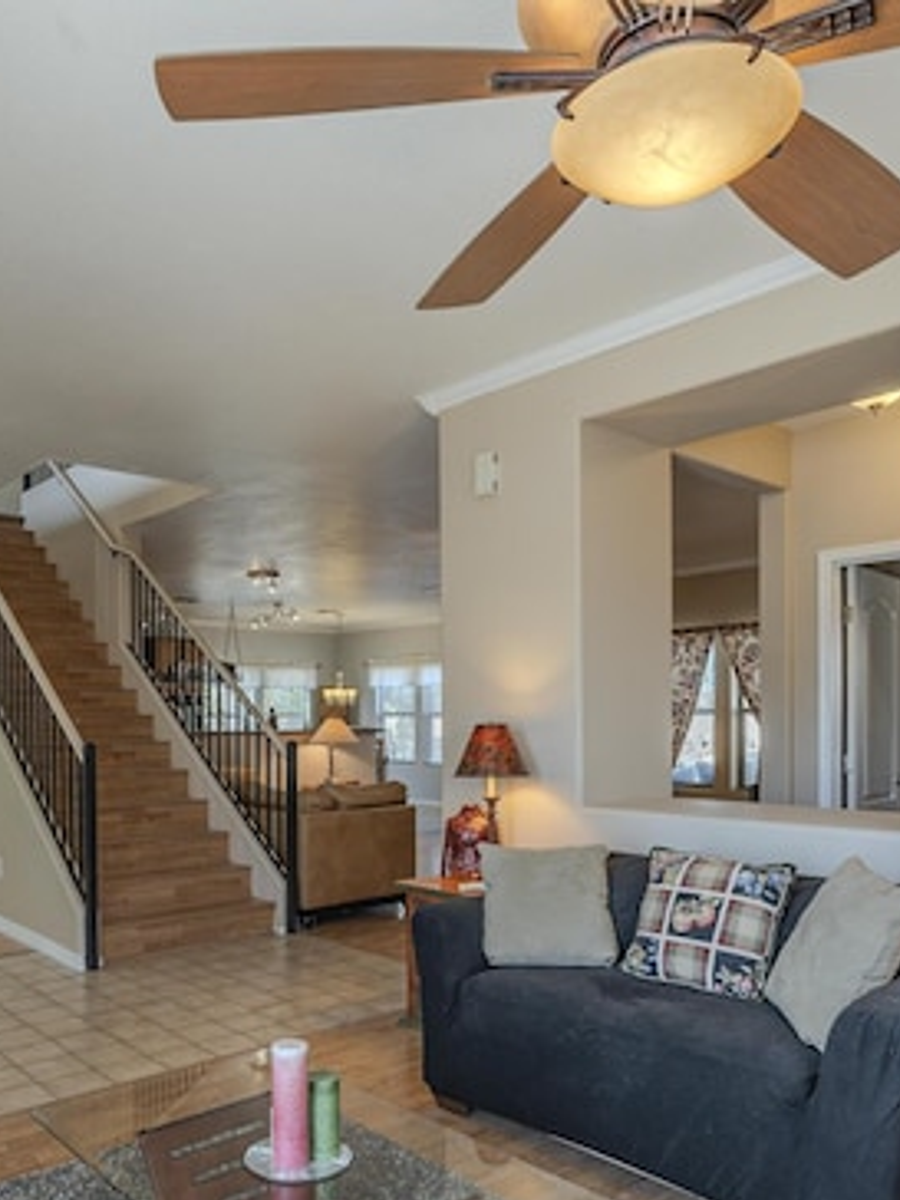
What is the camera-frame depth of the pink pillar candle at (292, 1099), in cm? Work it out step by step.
Opposite edges: (288, 1037), (290, 1178)
True size across the view ≈ 28.8 cm
Size in pixels = √((290 - 288)² + (1178 - 1037)²) = 141 px
Focal length ≈ 990 px
Distance = focal length · true size / size in pixels = 990 · 28.8 / 141 = 202.2 cm
